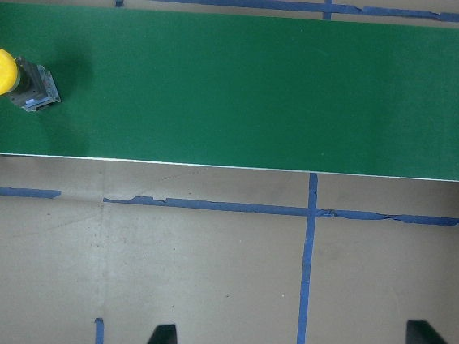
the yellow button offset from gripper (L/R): 218 mm to the left
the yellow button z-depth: 305 mm
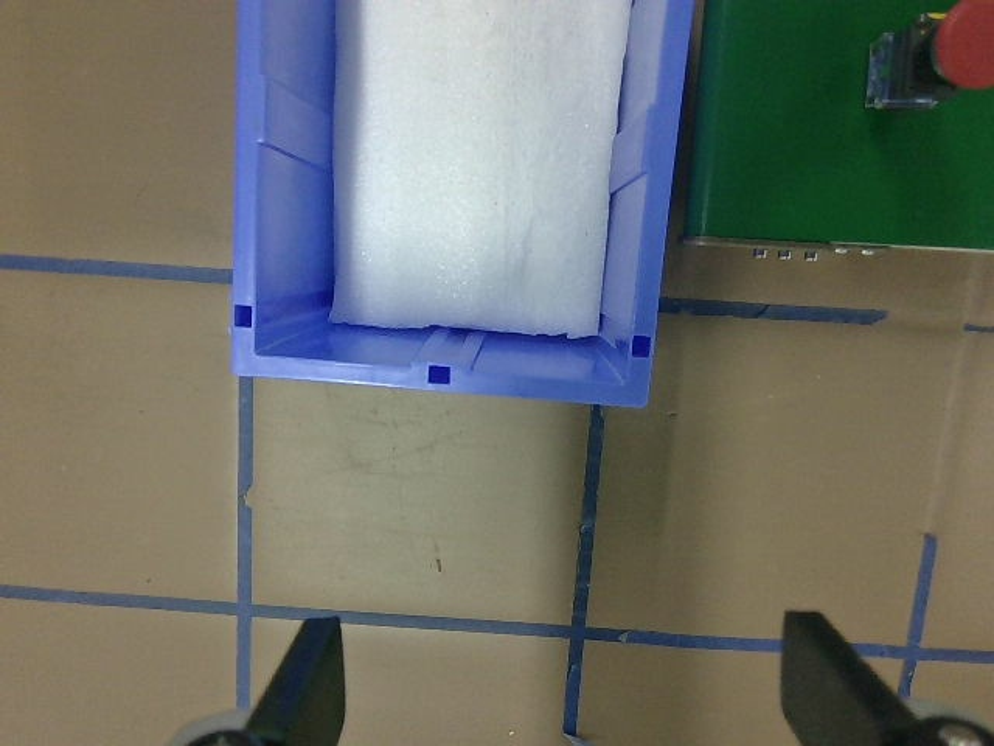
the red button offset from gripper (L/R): 183 mm to the right
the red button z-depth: 304 mm
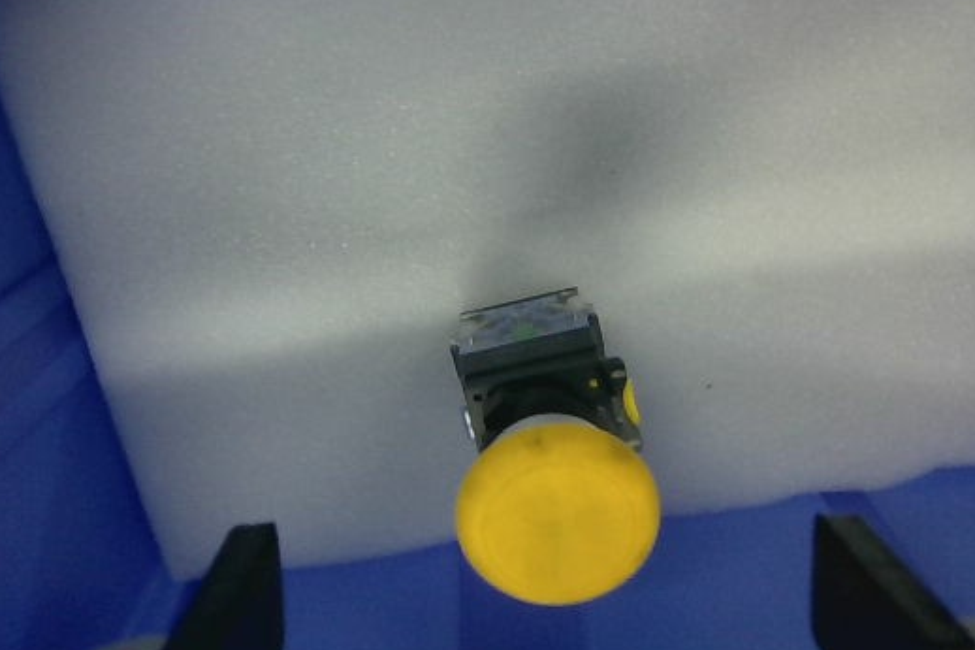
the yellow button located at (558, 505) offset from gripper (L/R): 5 mm to the right
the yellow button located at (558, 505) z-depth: 177 mm
